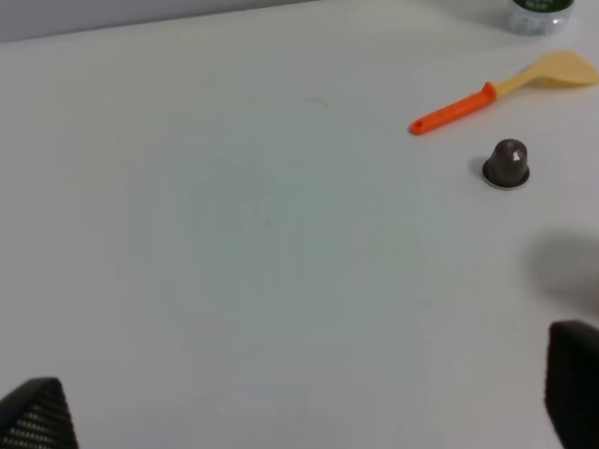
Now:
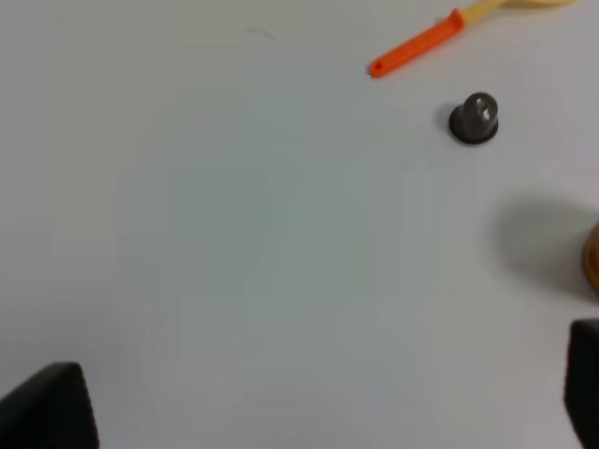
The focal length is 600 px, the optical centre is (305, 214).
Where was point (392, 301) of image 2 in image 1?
[425, 314]
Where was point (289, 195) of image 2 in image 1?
[331, 221]
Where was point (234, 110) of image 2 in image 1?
[288, 155]
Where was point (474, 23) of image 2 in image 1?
[506, 95]
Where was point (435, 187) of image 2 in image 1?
[469, 221]
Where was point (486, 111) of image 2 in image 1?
[516, 153]
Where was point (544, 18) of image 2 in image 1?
[570, 96]
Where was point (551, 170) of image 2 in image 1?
[582, 213]
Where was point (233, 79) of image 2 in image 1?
[289, 133]
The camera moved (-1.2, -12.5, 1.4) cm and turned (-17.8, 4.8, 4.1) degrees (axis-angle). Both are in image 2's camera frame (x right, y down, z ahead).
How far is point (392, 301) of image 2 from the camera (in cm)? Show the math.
Match in image 1: (425, 314)
Lens distortion: small
Without the rotation = (425, 314) rotated by (17.8, -4.8, -4.1) degrees = (373, 119)
Parallax in y = 119 - 301 = -182 px
Pixels from centre = 119 - 214 = -95 px
Depth = (focal length · move down - pixels from centre · move ahead) / parallax = (600 · (-12.5) - (-95) · 1.4) / (-182) = (-7500 - (-133)) / (-182) = -7367 / (-182) = 40.5 cm
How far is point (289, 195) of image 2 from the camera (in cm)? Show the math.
Match in image 1: (331, 221)
Lens distortion: small
Without the rotation = (331, 221) rotated by (17.8, -4.8, -4.1) degrees = (274, 29)
Parallax in y = 29 - 195 = -166 px
Pixels from centre = 29 - 214 = -185 px
Depth = (focal length · move down - pixels from centre · move ahead) / parallax = (600 · (-12.5) - (-185) · 1.4) / (-166) = (-7500 - (-259)) / (-166) = -7241 / (-166) = 43.6 cm
